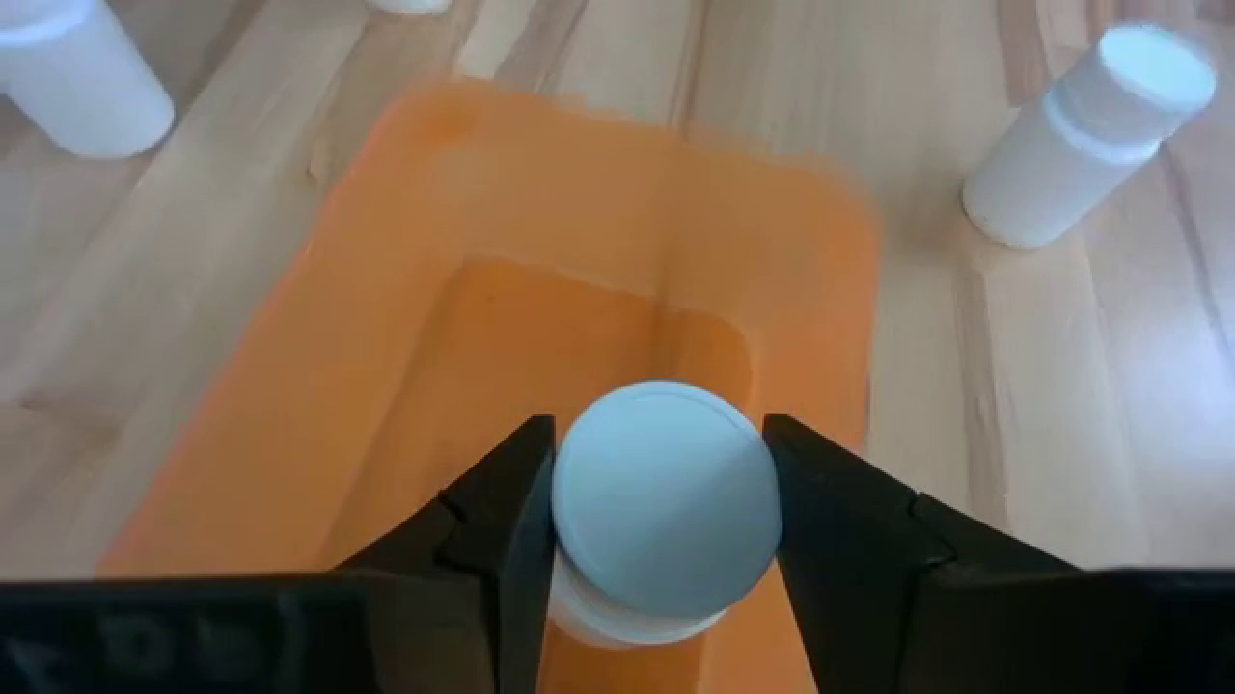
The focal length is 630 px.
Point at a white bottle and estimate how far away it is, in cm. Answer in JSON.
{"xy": [1083, 137], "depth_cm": 19.9}
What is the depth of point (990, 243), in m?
0.242
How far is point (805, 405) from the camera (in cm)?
20.3
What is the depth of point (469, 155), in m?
0.235
